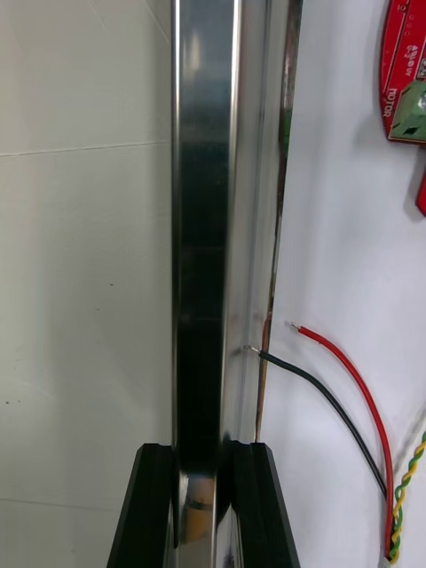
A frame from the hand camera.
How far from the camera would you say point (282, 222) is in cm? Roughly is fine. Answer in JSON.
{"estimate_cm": 9}
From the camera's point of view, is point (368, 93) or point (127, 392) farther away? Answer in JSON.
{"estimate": "point (127, 392)"}
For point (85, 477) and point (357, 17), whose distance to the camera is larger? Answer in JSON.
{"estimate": "point (85, 477)"}
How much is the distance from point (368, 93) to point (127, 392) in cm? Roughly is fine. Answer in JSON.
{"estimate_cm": 11}
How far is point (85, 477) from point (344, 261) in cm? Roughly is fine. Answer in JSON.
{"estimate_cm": 12}
